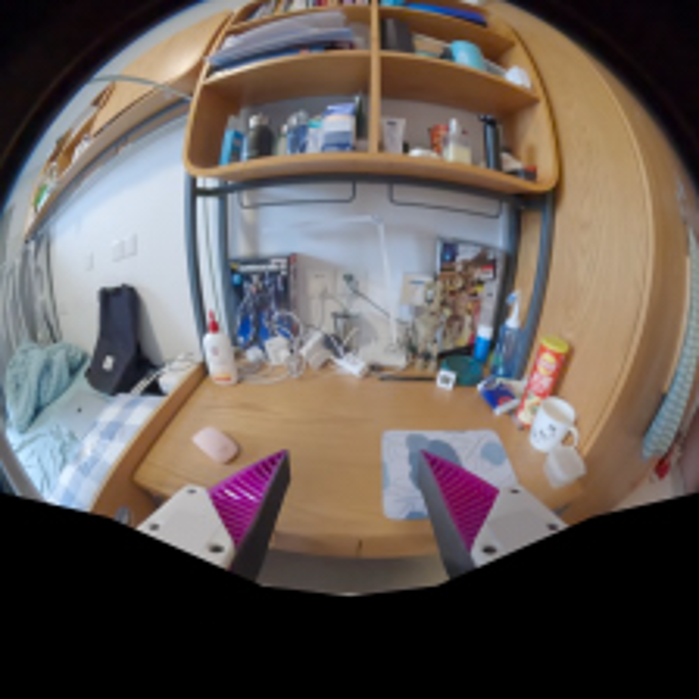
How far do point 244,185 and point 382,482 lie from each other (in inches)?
29.54

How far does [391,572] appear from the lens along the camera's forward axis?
72.7 centimetres

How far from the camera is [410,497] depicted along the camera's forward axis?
40.4 cm

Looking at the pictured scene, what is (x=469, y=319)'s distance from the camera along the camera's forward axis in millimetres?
776

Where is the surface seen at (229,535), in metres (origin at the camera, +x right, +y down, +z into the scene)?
(-0.041, 0.063, 0.069)

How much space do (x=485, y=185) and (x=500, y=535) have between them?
706 millimetres

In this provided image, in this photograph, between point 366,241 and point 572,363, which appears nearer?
point 572,363

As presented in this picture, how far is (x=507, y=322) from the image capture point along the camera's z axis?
66.7 cm

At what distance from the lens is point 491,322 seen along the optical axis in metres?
0.775

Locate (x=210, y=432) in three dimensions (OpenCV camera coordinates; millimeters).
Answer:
(-300, 179, 512)

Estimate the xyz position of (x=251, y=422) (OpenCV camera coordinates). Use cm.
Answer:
(-22.3, 16.7, 57.1)

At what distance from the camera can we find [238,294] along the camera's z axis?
778mm

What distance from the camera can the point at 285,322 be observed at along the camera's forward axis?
0.816 metres

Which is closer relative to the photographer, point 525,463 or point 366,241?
point 525,463

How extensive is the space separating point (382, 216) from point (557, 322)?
22.26 inches

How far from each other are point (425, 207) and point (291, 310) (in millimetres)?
503

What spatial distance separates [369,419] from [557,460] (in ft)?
1.399

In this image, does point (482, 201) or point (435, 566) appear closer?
point (482, 201)

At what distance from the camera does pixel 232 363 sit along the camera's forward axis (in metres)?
0.676

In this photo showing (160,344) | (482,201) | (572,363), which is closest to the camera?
(572,363)

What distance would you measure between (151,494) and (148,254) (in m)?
0.886

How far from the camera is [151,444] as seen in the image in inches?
18.36

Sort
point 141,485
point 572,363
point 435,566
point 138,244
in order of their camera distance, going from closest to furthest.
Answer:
point 141,485 < point 572,363 < point 435,566 < point 138,244
